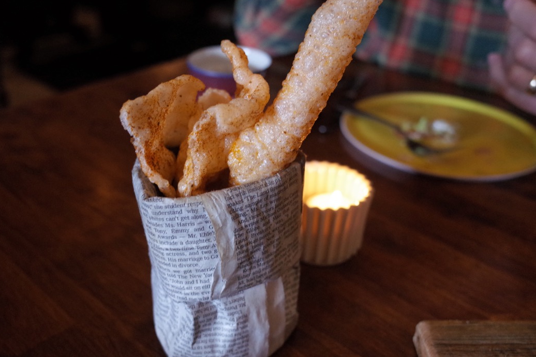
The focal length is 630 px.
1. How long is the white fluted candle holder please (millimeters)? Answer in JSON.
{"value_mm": 66}
